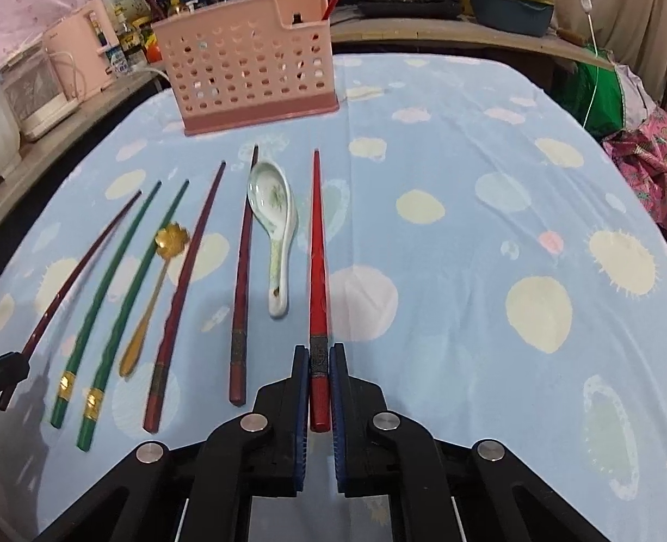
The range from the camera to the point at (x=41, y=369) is 17.1 centimeters.
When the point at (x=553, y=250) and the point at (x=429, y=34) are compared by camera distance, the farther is the point at (x=429, y=34).
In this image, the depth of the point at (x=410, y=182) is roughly 24.5 centimeters.
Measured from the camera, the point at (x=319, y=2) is 29.1 centimeters away.
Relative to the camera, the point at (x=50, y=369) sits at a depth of 17.1 centimeters.
